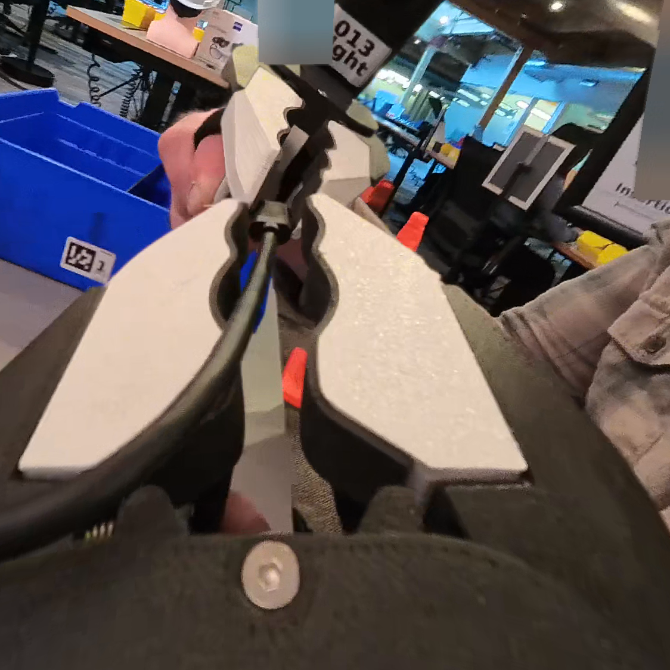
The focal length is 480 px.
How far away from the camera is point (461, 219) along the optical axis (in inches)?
108.96

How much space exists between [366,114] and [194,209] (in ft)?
0.377

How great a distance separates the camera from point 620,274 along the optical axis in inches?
16.21

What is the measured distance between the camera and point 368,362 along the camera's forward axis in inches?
3.19

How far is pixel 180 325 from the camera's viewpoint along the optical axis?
83 mm

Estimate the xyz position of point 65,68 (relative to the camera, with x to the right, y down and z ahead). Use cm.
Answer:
(-245.0, -242.9, 370.9)

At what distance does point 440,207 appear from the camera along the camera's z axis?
295.1cm

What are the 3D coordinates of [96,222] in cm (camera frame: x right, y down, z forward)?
(-18.7, -9.0, 34.5)

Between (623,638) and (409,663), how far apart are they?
0.023 meters

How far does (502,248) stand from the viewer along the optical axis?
2.770 metres

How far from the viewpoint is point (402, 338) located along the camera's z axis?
0.086 m

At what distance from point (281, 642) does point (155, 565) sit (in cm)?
1.4

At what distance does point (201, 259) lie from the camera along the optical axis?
0.097 metres

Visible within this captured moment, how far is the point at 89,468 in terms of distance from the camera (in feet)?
0.210

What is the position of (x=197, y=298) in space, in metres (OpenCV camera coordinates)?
(-0.026, -0.008, 0.088)
